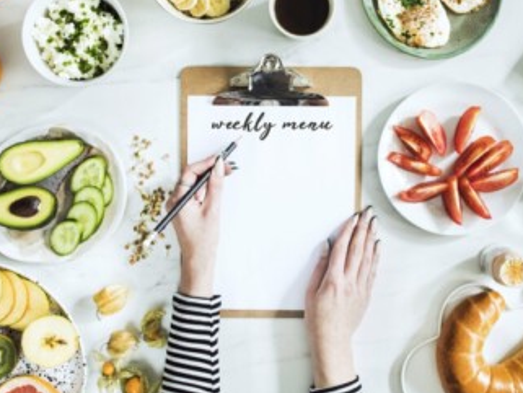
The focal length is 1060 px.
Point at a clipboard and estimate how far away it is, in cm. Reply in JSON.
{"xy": [266, 97], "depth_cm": 128.8}
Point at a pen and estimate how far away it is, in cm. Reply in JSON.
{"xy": [188, 196], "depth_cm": 127.5}
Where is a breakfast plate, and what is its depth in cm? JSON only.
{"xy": [450, 116], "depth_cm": 130.9}
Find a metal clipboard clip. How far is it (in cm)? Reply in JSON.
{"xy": [269, 87], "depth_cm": 129.0}
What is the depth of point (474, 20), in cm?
130.1
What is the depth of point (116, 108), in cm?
131.5
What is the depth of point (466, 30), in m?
1.302
